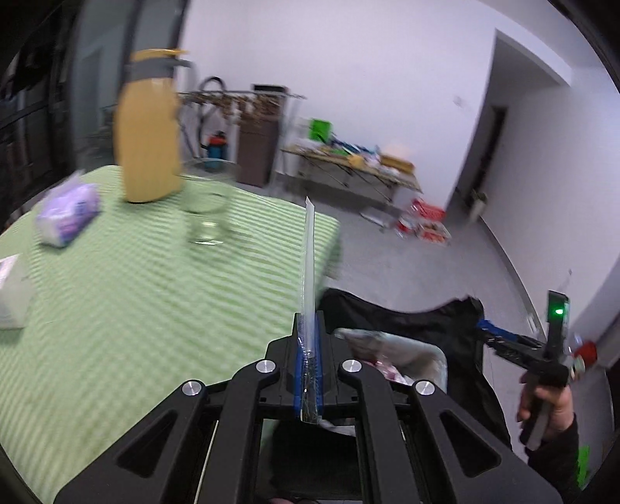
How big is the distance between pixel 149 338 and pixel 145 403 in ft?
0.226

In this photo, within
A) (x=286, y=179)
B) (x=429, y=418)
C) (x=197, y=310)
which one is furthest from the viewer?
(x=286, y=179)

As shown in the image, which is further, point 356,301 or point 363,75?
point 363,75

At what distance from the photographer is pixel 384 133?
1.876 metres

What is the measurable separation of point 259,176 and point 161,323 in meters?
2.173

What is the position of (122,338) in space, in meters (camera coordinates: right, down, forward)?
(-0.187, 0.078, 0.178)

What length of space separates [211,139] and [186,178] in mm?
2432

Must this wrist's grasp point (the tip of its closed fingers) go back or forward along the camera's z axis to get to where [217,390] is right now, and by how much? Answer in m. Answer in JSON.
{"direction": "back", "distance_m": 0.062}

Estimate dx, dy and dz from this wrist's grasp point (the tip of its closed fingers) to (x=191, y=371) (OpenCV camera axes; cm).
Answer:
(-10.3, 6.3, 4.7)

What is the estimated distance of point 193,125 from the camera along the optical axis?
2.221 m

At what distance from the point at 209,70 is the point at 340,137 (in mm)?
1700

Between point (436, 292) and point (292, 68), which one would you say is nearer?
point (436, 292)

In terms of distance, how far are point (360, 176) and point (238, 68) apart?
1732 mm

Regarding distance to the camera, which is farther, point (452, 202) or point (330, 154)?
point (452, 202)

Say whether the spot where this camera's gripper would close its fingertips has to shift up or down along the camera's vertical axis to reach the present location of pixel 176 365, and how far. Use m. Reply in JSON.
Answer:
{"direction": "down", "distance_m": 0.060}

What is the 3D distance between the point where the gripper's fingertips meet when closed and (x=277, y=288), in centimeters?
15.0

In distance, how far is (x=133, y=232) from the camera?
0.305 meters

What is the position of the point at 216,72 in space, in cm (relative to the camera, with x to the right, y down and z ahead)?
(-99.9, -206.2, 187.1)

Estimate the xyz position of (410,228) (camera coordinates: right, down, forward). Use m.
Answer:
(0.869, -0.276, 1.882)

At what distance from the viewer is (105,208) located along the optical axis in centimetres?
34.4

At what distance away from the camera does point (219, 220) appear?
0.310m

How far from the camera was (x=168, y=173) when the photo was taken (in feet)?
1.269

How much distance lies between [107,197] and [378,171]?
1.769m

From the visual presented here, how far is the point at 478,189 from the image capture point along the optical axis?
2.992m

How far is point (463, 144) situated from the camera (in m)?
1.662

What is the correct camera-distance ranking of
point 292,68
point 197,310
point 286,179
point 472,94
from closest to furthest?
point 197,310
point 472,94
point 292,68
point 286,179

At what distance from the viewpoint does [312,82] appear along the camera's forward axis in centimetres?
176.1
